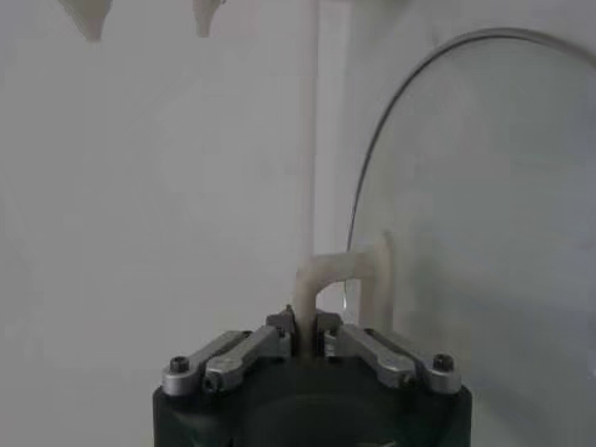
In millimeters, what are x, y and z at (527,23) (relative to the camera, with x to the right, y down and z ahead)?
(90, -79, 163)

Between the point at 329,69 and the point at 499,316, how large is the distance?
377 millimetres

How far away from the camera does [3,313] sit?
0.454 meters

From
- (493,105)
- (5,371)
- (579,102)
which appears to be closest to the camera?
(579,102)

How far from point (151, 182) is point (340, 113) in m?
0.251

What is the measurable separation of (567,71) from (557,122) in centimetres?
1.7

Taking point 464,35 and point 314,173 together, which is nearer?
point 464,35

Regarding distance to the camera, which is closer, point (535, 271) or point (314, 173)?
point (535, 271)

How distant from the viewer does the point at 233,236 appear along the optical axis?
20.44 inches

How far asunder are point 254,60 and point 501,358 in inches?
18.78

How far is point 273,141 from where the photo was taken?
53.3 cm

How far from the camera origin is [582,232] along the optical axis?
136 millimetres

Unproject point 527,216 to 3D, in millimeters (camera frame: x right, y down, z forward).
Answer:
(89, -2, 159)

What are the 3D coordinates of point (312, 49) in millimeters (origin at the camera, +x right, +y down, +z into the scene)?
(19, -235, 546)

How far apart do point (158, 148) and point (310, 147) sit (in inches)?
7.77

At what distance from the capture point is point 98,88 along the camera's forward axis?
493mm

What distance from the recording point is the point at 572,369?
13.7cm

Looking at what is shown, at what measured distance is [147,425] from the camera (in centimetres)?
48.9

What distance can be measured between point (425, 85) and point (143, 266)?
0.395m

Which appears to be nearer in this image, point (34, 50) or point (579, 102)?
point (579, 102)

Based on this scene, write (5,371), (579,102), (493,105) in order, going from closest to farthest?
(579,102) < (493,105) < (5,371)

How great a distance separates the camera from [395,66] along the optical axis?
0.285 m

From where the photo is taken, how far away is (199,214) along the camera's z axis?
511 millimetres
